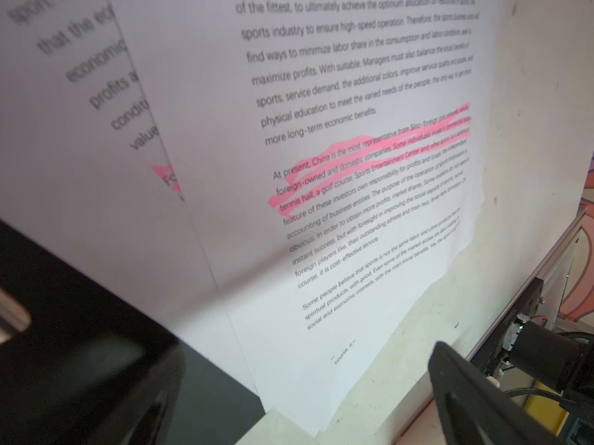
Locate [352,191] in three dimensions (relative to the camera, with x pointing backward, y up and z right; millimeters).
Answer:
(-126, 15, 28)

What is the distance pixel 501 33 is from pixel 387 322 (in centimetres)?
19.5

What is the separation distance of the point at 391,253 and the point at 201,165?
12.3 cm

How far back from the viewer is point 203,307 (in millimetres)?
100

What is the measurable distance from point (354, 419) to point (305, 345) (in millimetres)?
102

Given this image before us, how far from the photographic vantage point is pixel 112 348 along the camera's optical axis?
0.283 feet

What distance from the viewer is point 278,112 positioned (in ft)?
0.31

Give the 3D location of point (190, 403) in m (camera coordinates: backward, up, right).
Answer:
(-0.109, -0.073, -0.046)

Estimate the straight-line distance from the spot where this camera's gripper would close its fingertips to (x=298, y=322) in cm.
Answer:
3.5

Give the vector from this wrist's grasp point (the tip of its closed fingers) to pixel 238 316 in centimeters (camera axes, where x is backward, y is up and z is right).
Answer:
(-1.5, 1.2, -2.6)

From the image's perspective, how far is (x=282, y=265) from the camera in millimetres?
115

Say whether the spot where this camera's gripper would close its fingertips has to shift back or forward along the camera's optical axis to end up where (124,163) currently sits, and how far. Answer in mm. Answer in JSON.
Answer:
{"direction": "back", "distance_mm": 20}

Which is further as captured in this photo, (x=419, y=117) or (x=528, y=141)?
(x=528, y=141)

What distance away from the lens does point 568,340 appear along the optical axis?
295mm

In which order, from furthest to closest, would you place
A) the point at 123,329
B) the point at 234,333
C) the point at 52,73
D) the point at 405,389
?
the point at 405,389 → the point at 234,333 → the point at 123,329 → the point at 52,73

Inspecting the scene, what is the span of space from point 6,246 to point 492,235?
1.051ft

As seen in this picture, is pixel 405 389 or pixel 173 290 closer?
pixel 173 290

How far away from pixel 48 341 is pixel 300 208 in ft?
0.30

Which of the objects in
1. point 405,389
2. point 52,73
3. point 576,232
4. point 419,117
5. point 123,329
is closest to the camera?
point 52,73

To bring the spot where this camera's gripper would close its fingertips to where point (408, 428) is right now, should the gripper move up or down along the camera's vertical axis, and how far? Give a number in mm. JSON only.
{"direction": "down", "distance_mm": 148}

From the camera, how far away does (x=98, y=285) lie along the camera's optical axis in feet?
0.26

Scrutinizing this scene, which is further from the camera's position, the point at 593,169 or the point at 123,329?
the point at 593,169

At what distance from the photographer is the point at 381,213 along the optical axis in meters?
0.14

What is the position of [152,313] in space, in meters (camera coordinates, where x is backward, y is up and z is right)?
(-0.090, -0.030, -0.051)

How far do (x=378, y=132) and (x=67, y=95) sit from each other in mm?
117

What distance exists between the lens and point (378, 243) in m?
0.15

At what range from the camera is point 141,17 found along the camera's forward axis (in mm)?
68
